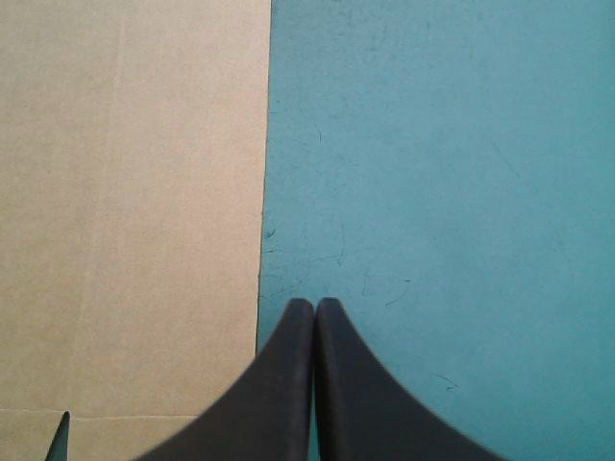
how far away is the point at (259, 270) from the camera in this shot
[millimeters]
289 mm.

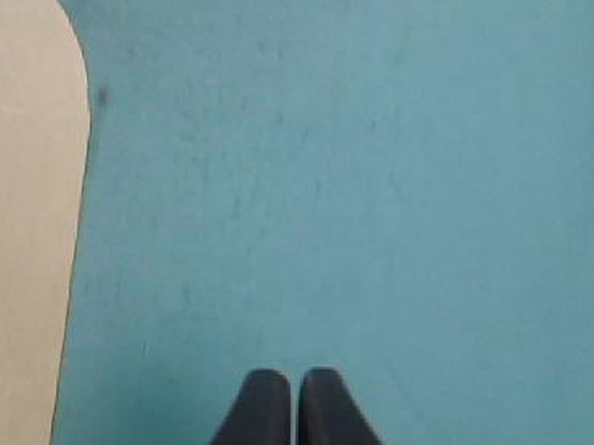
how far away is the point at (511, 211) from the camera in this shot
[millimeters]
401 mm.

